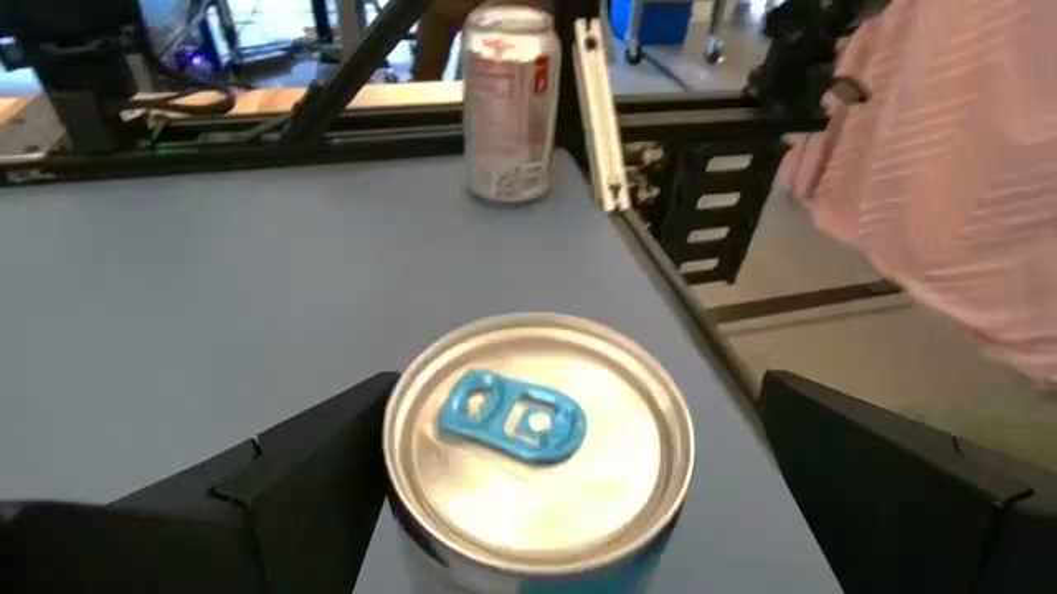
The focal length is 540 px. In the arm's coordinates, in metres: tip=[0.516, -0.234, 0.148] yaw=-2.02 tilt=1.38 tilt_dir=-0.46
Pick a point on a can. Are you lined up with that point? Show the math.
Can: at (537, 443)
Going straight down, the gripper lands at: (582, 395)
Error right in the image ≈ -0.009 m
Error up in the image ≈ -0.020 m
Image right, in the arm's axes = (cos(yaw), sin(yaw)) = (cos(-2.02), sin(-2.02)) = (-0.434, -0.901)
Image up, in the arm's axes = (-sin(yaw), cos(yaw)) = (0.901, -0.434)
Move = error right × image right + error up × image up = -0.009 × (-0.434, -0.901) + (-0.020) × (0.901, -0.434) = (-0.014, 0.017) m
Goal = tip + move = (0.516, -0.234) + (-0.014, 0.017) = (0.502, -0.217) m
Length of the move = √((-0.014)² + 0.017²) = 0.022 m
Lined up (within 0.02 m)? 0.022 ≥ 0.02, so no
